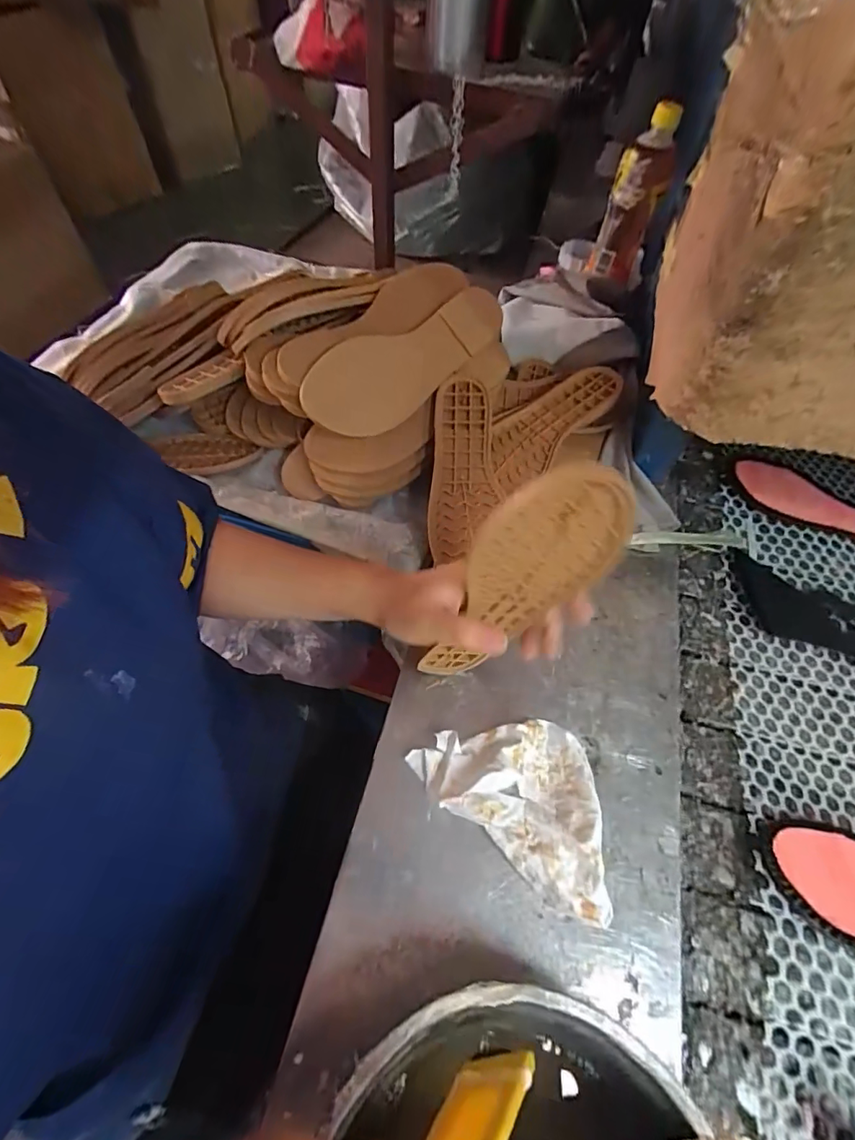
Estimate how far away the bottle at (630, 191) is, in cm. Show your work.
Endpoints: (665, 99), (610, 279)
Real span ≈ 24.5 cm
Span in pixels = √((665 - 610)² + (279 - 99)²) = 188 px
Focal length ≈ 490 px
Distance = focal length × real span / span in pixels = 490 × 24.5 / 188 = 63.9 cm
